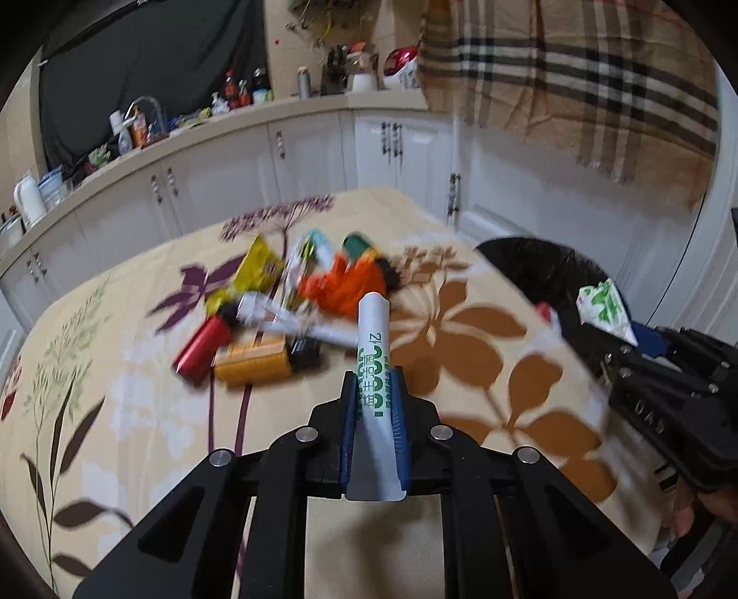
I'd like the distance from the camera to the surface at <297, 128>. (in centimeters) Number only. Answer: 89.8
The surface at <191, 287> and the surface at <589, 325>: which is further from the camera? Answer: surface at <191, 287>
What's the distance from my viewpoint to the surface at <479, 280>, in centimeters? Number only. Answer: 23.0
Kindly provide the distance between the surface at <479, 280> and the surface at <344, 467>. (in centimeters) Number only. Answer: 20.2
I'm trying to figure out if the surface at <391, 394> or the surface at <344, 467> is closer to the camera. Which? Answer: surface at <344, 467>
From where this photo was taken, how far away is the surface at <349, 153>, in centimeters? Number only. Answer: 106.3
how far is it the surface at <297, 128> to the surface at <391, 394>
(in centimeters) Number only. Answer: 111.8
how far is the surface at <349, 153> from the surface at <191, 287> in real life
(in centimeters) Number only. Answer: 103.3
